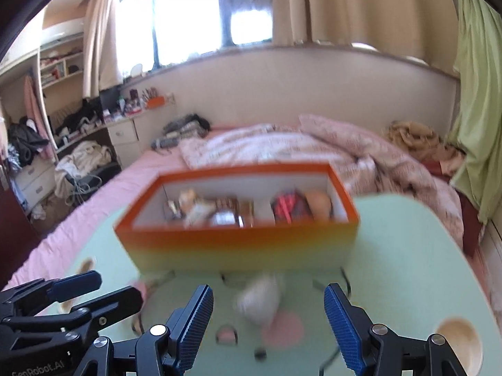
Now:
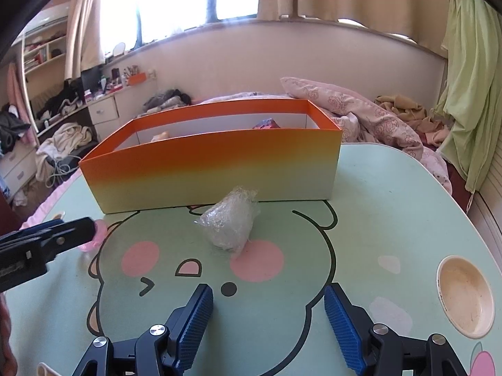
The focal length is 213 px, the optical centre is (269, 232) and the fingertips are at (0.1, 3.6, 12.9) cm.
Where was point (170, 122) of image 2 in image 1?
[196, 179]
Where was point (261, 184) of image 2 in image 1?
[287, 263]
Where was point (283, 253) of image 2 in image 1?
[304, 325]
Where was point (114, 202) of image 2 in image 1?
[150, 265]
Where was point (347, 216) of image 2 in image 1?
[360, 286]
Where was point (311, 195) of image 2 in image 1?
[329, 264]
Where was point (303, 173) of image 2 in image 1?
[324, 254]
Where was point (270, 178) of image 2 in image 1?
[295, 258]
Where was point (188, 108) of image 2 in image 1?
[213, 166]
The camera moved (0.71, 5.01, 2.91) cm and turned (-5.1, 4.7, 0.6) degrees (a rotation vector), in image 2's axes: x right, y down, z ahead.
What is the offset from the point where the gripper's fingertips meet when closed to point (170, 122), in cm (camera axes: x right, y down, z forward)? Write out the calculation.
Match in image 1: (196, 179)
Lens distortion: too large to triangulate
Depth by eye ≈ 23.2 cm
Right of the camera ≈ -13.1 cm
Down from the camera ≈ -14.6 cm
Offset = (right, down, depth) - fingertips = (-13.1, -14.6, 23.2) - (0.1, 3.6, 12.9) = (-13.2, -18.2, 10.3) cm
Between the fingers? no
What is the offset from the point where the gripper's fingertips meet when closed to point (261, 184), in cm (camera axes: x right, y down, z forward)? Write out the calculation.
Match in image 1: (287, 263)
Lens distortion: small
Corrected for the turn = (287, 263) rotated by (5.1, -4.7, -0.6) degrees = (270, 244)
Parallax in y = 244 - 184 = 60 px
Pixels from centre = 244 - 232 = 12 px
Depth = (focal length * move down - pixels from centre * move ahead) / parallax = (213 * 5.01 - 12 * 2.91) / 60 = (1067.13 - 34.92) / 60 = 1032.21 / 60 = 17.2 cm
Right of the camera = (x - centre x) * depth / focal length = (261 - 269) * 17.2 / 213 = -0.6 cm
Down from the camera = (y - centre y) * depth / focal length = (184 - 232) * 17.2 / 213 = -3.9 cm
Offset = (right, down, depth) - fingertips = (-0.6, -3.9, 17.2) - (0.1, 3.6, 12.9) = (-0.7, -7.5, 4.3) cm
Between the fingers? no
